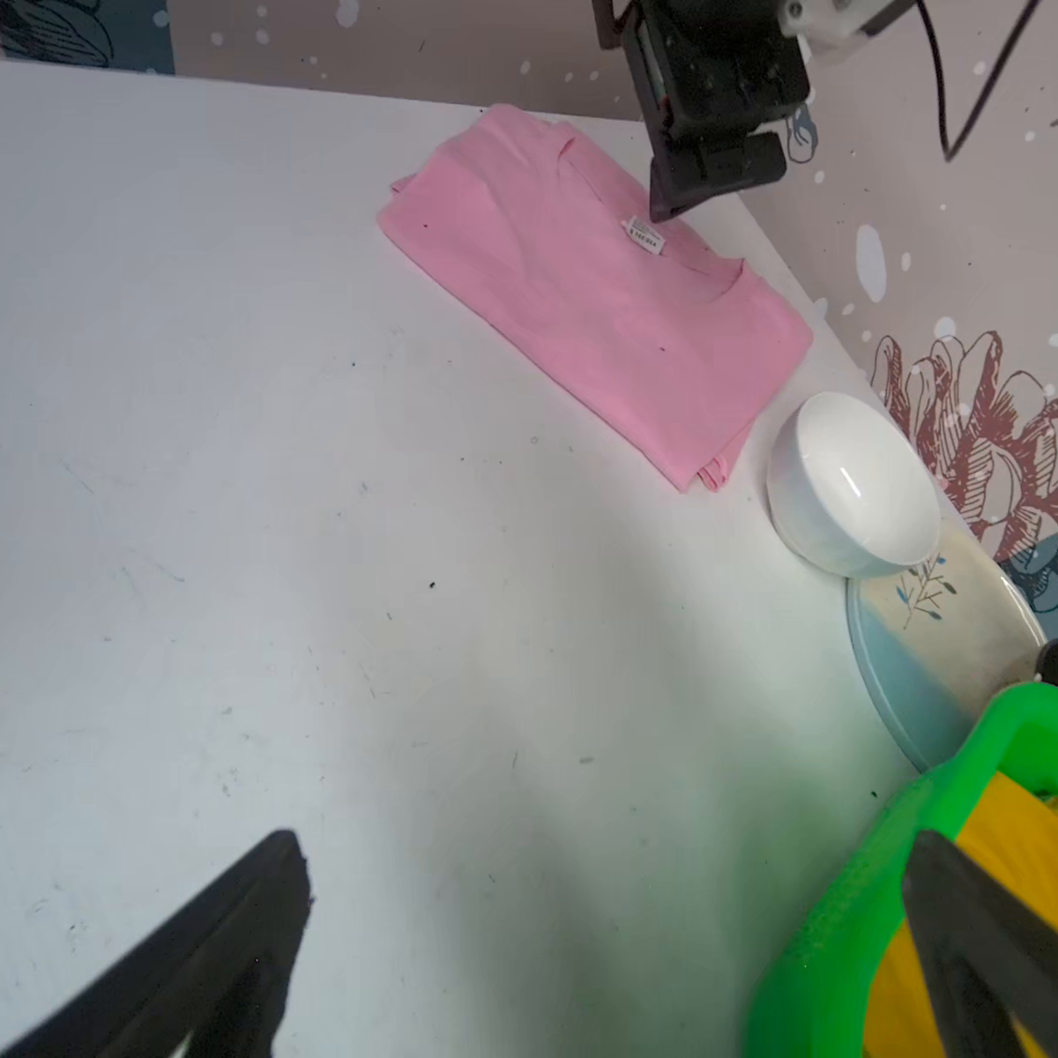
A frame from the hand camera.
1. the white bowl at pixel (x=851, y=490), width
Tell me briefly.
Probably around 120 millimetres.
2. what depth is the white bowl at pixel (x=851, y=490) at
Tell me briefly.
417 millimetres, roughly.
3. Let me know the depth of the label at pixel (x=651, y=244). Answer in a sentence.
I'd estimate 458 millimetres.
